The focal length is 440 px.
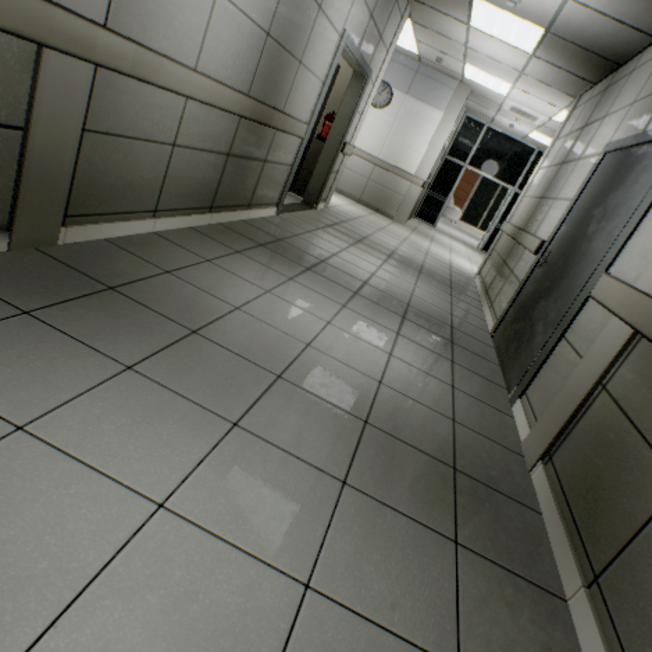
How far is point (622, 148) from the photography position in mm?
3633

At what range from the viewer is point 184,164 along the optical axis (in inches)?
133

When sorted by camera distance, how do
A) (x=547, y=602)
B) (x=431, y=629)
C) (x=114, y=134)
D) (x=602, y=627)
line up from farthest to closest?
(x=114, y=134) > (x=547, y=602) > (x=602, y=627) > (x=431, y=629)

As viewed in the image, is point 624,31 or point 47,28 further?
point 624,31

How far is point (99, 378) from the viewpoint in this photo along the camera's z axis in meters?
1.77

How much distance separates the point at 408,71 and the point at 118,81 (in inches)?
355

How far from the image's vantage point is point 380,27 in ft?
19.5

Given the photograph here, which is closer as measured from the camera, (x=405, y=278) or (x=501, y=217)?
(x=405, y=278)

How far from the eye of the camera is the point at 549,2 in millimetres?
4513

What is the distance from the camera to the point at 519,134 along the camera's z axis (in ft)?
38.7

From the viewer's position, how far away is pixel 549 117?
8.76 m

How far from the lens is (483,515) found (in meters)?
1.96

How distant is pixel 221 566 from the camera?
1288 mm

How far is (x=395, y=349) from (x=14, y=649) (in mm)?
2656

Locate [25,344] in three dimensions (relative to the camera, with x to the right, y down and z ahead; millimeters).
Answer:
(-1141, 68, 1786)

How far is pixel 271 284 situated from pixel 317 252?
158cm

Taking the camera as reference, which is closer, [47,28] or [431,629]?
[431,629]

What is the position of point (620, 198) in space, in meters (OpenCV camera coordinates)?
(2.18, -0.95, 3.14)

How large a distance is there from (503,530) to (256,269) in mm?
2549

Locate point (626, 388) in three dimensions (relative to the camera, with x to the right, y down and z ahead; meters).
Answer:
(1.42, 0.29, 2.00)

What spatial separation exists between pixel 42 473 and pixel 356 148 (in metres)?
10.3

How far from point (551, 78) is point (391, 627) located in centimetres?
782

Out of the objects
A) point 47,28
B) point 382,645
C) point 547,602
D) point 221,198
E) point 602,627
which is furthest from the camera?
point 221,198
